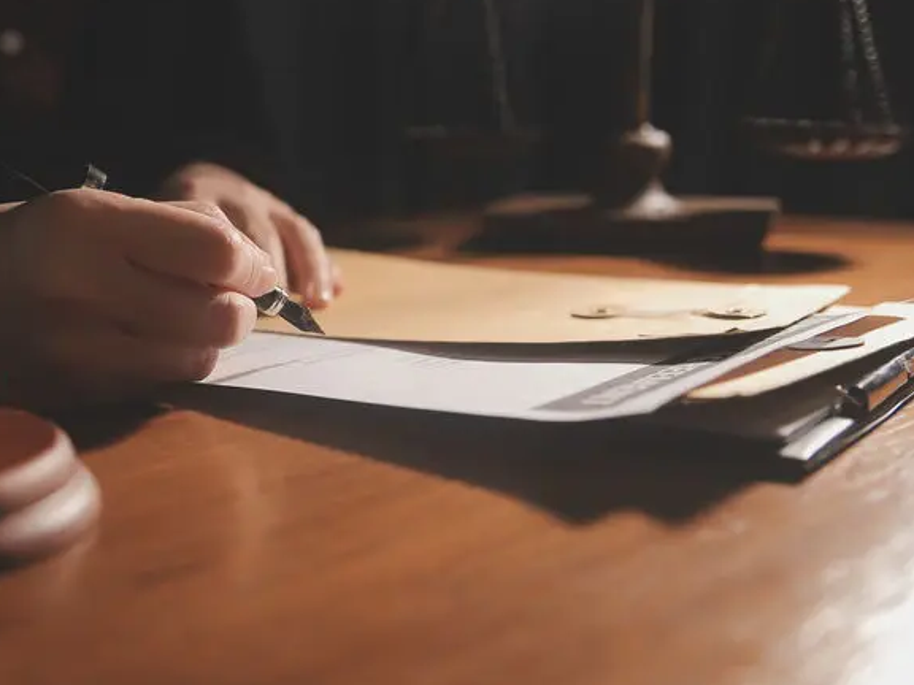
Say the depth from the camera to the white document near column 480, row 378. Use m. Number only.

0.616

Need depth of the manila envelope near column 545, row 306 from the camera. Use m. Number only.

0.734

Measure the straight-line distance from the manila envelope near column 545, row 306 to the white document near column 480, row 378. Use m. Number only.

0.127

